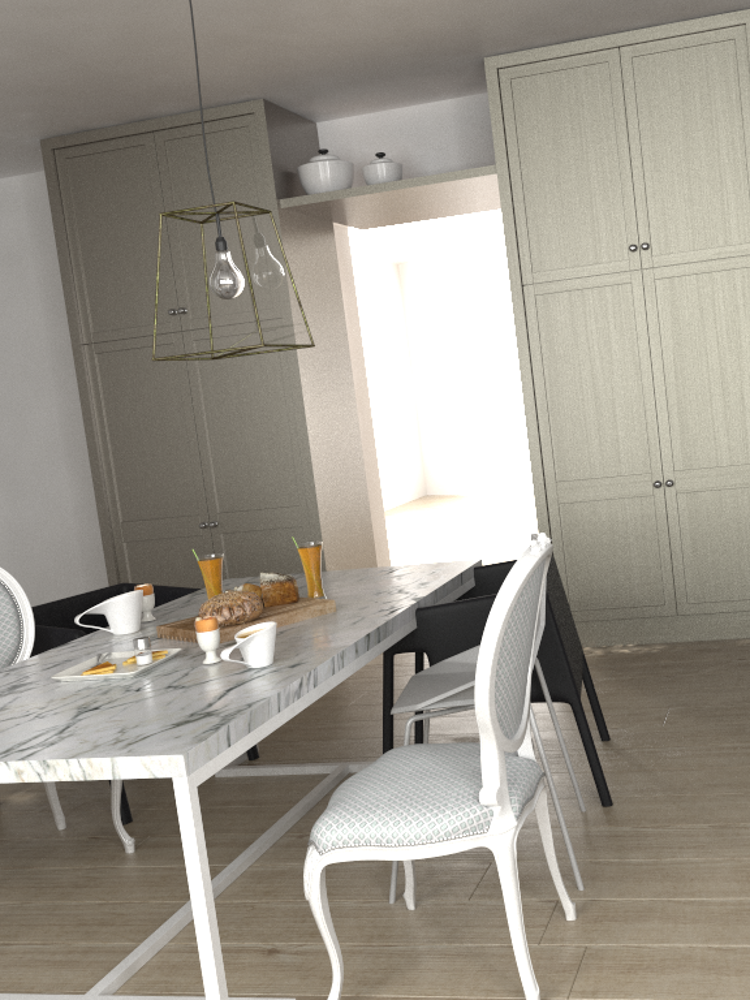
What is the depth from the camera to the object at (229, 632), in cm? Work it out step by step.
Edges: (158, 637), (335, 609)
True size across the line of sight ~ 45.5 cm
Apparent size = sqrt((335 - 158)**2 + (637 - 609)**2) = 179 px
Focal length ~ 1150 px
Distance = focal length * true size / apparent size = 1150 * 45.5 / 179 = 292.3 cm
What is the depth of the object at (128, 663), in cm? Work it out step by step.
Edges: (80, 674), (178, 650)
True size across the line of sight ~ 22.3 cm
Apparent size = sqrt((178 - 80)**2 + (674 - 650)**2) = 101 px
Distance = focal length * true size / apparent size = 1150 * 22.3 / 101 = 253.9 cm
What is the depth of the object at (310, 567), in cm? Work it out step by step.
Edges: (309, 540), (313, 597)
True size across the line of sight ~ 15.3 cm
Apparent size = sqrt((313 - 309)**2 + (597 - 540)**2) = 57 px
Distance = focal length * true size / apparent size = 1150 * 15.3 / 57 = 308.7 cm
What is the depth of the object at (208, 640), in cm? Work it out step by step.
Edges: (205, 617), (212, 664)
True size across the line of sight ~ 10.4 cm
Apparent size = sqrt((212 - 205)**2 + (664 - 617)**2) = 48 px
Distance = focal length * true size / apparent size = 1150 * 10.4 / 48 = 249.2 cm
